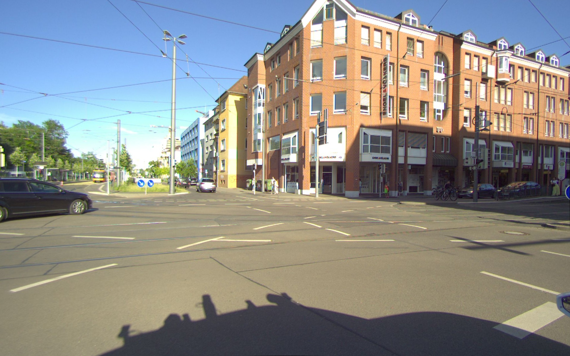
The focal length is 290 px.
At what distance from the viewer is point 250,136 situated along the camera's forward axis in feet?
129

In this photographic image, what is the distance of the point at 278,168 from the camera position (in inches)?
1336

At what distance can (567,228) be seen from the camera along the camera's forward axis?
9.25 m

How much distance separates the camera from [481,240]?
7.23 metres

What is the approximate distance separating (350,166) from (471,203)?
40.1 feet

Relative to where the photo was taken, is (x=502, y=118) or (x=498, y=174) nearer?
(x=502, y=118)

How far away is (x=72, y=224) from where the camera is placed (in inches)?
361

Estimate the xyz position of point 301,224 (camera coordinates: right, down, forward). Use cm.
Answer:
(46, 134, 925)

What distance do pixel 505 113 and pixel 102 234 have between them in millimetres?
45634

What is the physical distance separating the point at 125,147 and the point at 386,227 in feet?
180

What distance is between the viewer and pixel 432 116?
33.5 m

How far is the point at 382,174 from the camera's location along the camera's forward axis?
34.2 meters

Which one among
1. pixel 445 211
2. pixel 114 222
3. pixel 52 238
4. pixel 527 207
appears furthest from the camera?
pixel 527 207

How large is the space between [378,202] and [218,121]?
40.6m

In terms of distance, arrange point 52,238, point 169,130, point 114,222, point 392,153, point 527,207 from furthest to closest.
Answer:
point 392,153 → point 169,130 → point 527,207 → point 114,222 → point 52,238

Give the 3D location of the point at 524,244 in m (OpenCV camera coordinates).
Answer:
(5.55, 1.45, 6.84)

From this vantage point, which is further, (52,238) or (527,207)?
(527,207)

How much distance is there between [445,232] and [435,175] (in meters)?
32.4

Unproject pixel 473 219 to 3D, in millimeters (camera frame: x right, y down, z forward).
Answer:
(6769, 1375, 10618)

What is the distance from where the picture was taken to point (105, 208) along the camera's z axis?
13467 mm

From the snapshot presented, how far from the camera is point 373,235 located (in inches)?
299

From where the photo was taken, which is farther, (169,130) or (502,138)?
(502,138)

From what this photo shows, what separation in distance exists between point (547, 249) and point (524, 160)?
42.0 meters
